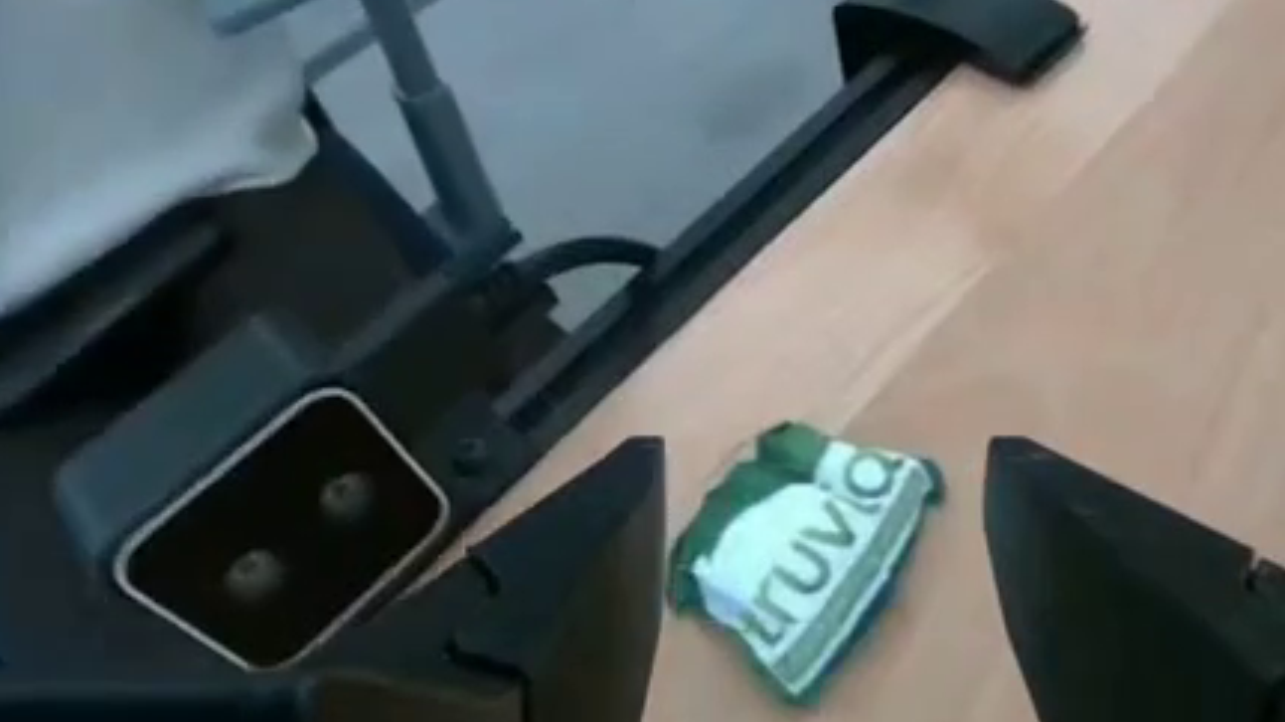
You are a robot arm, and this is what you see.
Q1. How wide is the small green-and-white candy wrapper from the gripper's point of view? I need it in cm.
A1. About 3.5 centimetres across.

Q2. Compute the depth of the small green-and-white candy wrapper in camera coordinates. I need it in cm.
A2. Somewhere near 16.4 centimetres.

